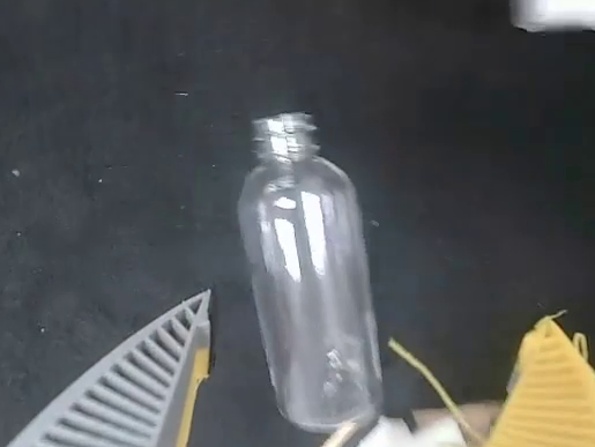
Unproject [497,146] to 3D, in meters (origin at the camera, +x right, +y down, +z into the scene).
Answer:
(0.076, -0.029, 0.204)

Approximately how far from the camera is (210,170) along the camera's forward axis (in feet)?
0.700

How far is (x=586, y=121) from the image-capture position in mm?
199

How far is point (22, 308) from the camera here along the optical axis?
234 mm

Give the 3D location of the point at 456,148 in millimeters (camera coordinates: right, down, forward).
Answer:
(61, -29, 207)

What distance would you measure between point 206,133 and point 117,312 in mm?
90

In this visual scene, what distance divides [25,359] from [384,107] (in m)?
0.197

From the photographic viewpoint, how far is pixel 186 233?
0.220 metres

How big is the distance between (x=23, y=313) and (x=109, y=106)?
0.104m

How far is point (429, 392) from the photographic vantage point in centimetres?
23.0

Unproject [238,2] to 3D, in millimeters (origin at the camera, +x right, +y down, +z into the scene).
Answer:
(-23, -84, 202)

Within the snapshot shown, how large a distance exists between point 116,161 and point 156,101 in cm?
3.0

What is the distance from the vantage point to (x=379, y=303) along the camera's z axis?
0.223 m

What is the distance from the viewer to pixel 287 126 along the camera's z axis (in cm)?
20.6

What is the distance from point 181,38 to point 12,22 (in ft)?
0.225

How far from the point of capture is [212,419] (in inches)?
9.47

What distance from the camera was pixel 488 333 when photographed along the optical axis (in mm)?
222

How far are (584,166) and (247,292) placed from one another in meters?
0.139
